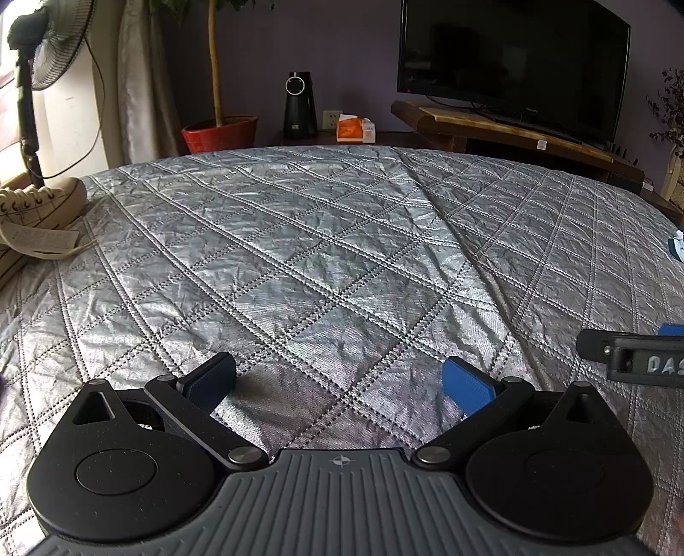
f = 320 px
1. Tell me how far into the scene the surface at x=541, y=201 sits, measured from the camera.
0.354 meters.
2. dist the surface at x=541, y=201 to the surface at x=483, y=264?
Somewhere around 0.219 meters.
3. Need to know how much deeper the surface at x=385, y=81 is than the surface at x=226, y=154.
It's 0.681 meters farther away.
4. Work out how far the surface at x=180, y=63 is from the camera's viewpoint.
Looks like 0.937 meters.
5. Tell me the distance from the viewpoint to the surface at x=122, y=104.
0.775 meters, roughly.
